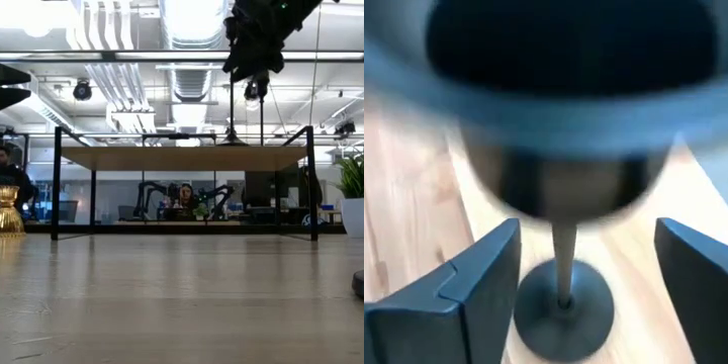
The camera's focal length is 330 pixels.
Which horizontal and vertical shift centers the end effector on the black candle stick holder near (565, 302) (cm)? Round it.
Left by 1 cm, then down by 9 cm
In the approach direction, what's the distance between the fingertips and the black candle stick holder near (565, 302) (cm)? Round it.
7 cm
